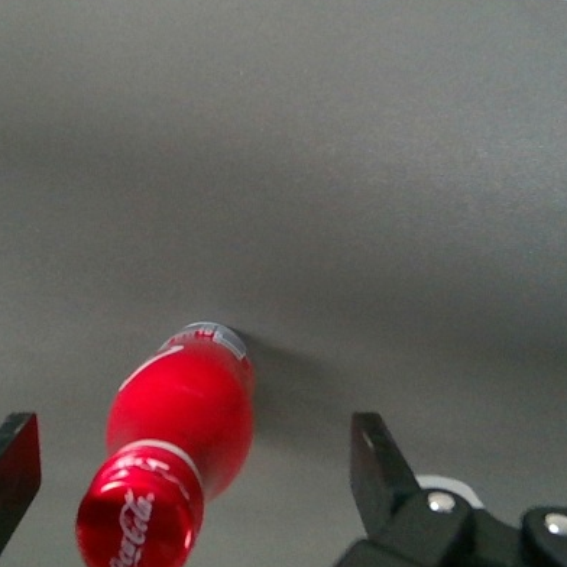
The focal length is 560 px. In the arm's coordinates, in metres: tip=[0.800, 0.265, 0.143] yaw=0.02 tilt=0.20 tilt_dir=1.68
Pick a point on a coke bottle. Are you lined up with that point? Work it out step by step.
Coke bottle: pixel (174, 459)
Going straight down, the gripper lands at: (188, 425)
Error right in the picture ≈ -0.002 m
Error up in the picture ≈ -0.004 m
Picture right, in the arm's axes = (cos(yaw), sin(yaw)) = (cos(0.02), sin(0.02)) = (1.000, 0.020)
Picture up, in the arm's axes = (-sin(yaw), cos(yaw)) = (-0.020, 1.000)
Move = error right * picture right + error up * picture up = -0.002 * (1.000, 0.020) + (-0.004) * (-0.020, 1.000) = (-0.002, -0.004) m
Target = tip + move = (0.800, 0.265) + (-0.002, -0.004) = (0.798, 0.261) m
Distance to move = sqrt((-0.002)^2 + (-0.004)^2) = 0.004 m
Lined up (within 0.02 m)? 0.004 < 0.02, so yes
